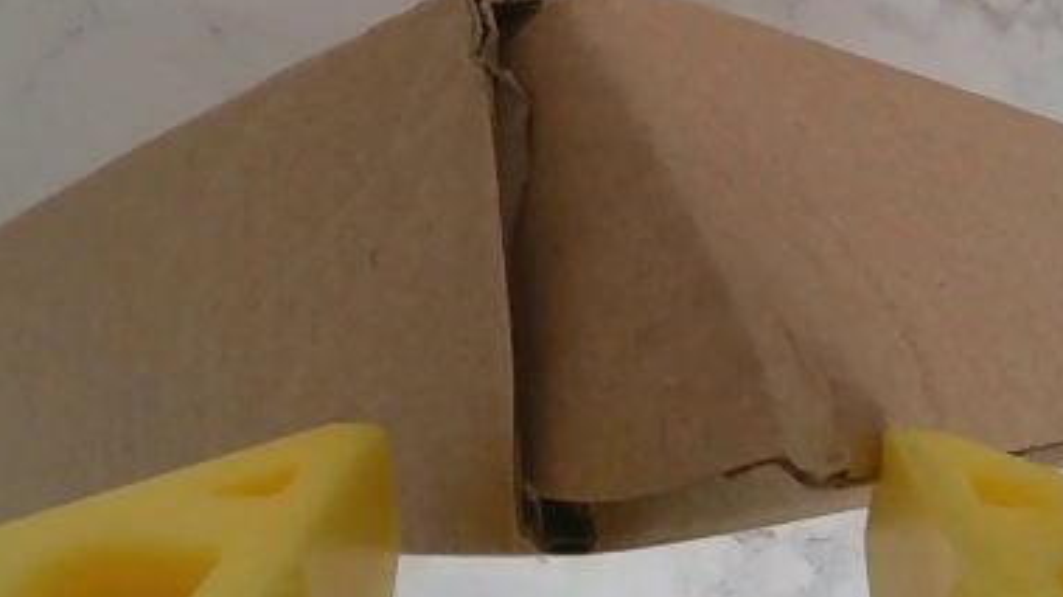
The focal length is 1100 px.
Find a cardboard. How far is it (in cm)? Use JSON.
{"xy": [758, 248], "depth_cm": 9.8}
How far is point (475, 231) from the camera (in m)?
0.10
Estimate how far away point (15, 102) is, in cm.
21.3
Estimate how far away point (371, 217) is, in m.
0.11
